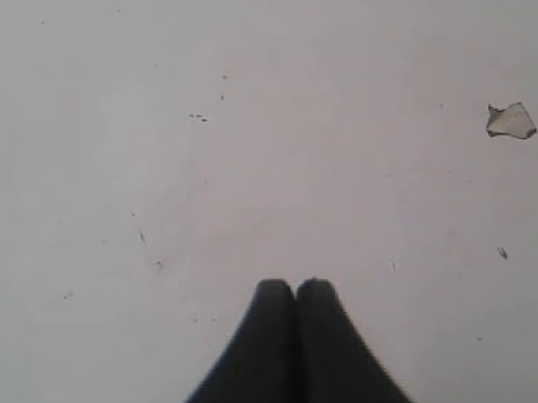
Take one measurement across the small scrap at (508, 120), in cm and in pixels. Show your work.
Actual span ~ 1.7 cm
Opposite edges: (487, 120), (531, 120)
Span in pixels = 531 - 487 = 44 px
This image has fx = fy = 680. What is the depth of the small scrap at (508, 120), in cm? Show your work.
Depth = focal length * actual span / span in pixels = 680 * 1.7 / 44 = 26.3 cm
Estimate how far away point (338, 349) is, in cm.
9.0
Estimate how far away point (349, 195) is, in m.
0.259
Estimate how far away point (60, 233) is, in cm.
25.8
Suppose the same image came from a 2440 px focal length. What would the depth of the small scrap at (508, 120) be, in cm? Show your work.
Depth = focal length * actual span / span in pixels = 2440 * 1.7 / 44 = 94.3 cm
